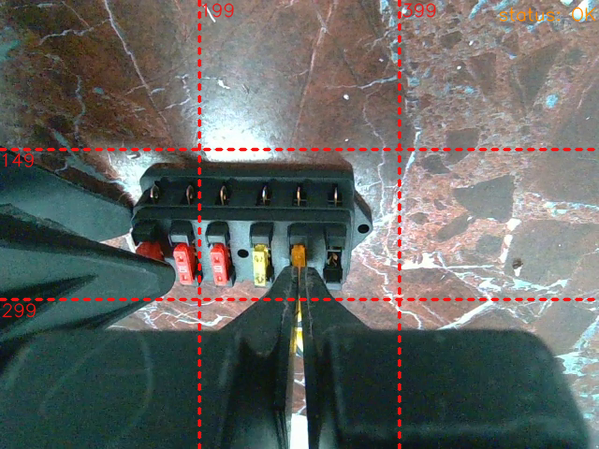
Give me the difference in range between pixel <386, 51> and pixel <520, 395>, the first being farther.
10.1 centimeters

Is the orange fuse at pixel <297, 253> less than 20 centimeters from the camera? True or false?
true

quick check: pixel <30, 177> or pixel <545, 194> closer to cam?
pixel <30, 177>

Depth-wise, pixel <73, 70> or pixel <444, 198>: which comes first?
pixel <73, 70>

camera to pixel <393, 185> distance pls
16.3 centimeters

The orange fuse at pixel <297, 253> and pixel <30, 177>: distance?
10.6 centimeters

